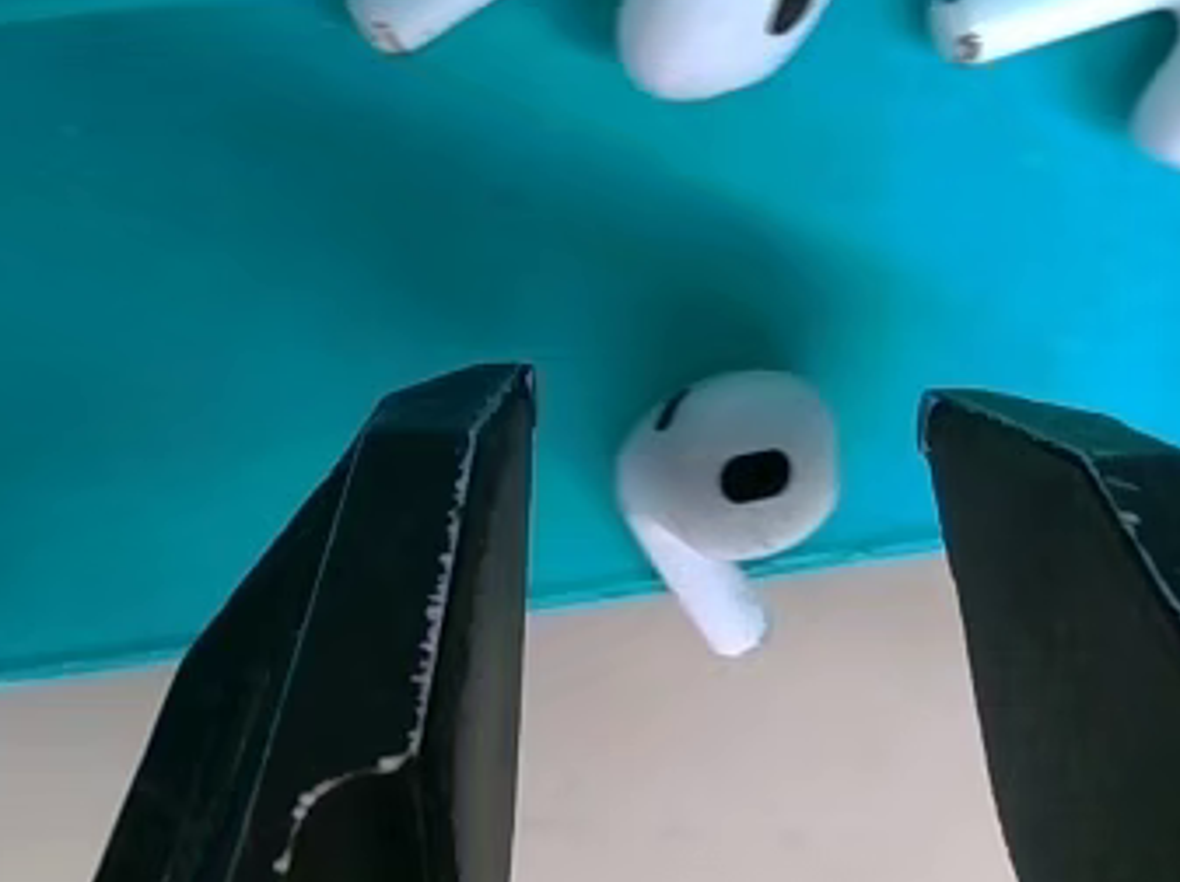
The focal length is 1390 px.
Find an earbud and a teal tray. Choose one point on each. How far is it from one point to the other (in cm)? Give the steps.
Earbud: pixel (709, 19), depth ≈ 8.0 cm
Teal tray: pixel (141, 229), depth ≈ 9.2 cm
Difference in the image plane ≈ 3.9 cm
Depth difference = 9.2 - 8.0 = 1.2 cm
Total distance = sqrt(difference in the image plane^2 + depth difference^2) = sqrt(3.9^2 + 1.2^2) = 4.1 cm
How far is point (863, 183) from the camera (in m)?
0.100
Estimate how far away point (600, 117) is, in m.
0.094
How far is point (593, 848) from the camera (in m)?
0.120
